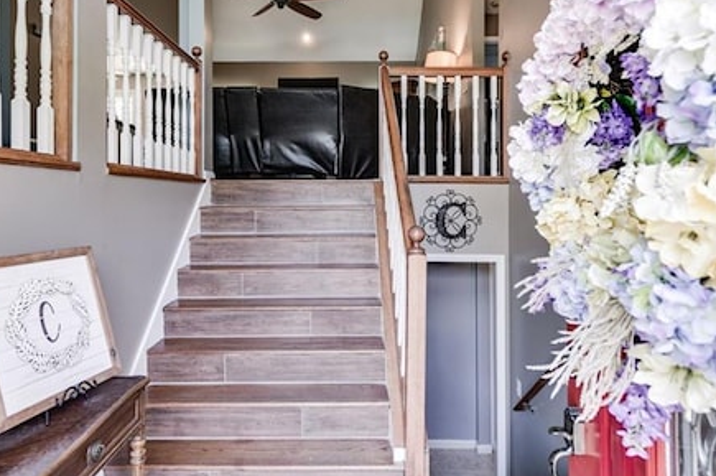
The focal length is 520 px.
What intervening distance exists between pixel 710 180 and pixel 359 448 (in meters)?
2.14

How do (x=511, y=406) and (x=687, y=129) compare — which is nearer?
(x=687, y=129)

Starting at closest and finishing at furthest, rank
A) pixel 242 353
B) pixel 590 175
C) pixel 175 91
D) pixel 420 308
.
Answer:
1. pixel 590 175
2. pixel 420 308
3. pixel 242 353
4. pixel 175 91

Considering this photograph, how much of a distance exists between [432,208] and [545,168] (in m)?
3.01

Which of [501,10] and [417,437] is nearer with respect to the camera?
[417,437]

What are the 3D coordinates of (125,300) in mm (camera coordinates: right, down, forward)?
(-1085, 287, 2460)

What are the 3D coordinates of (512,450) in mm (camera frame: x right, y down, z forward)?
(1119, 1527, 3959)

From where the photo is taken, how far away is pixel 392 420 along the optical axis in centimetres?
243

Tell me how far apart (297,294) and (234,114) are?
2180 mm

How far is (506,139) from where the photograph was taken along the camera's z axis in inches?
150

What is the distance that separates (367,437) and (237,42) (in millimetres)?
8220

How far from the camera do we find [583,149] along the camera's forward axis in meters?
0.85

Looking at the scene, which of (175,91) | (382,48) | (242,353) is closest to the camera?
(242,353)

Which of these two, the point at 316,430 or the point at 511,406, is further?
the point at 511,406

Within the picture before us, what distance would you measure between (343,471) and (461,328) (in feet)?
10.3

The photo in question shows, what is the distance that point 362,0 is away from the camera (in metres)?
8.53

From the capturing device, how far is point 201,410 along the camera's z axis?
248 cm

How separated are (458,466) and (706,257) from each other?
16.6ft

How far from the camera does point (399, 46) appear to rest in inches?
357

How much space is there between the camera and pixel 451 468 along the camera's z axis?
16.7 feet

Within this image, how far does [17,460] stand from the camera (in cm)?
128

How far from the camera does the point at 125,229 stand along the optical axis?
2.44 meters

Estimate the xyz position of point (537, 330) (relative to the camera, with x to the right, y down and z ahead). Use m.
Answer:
(1.08, 0.55, 3.23)
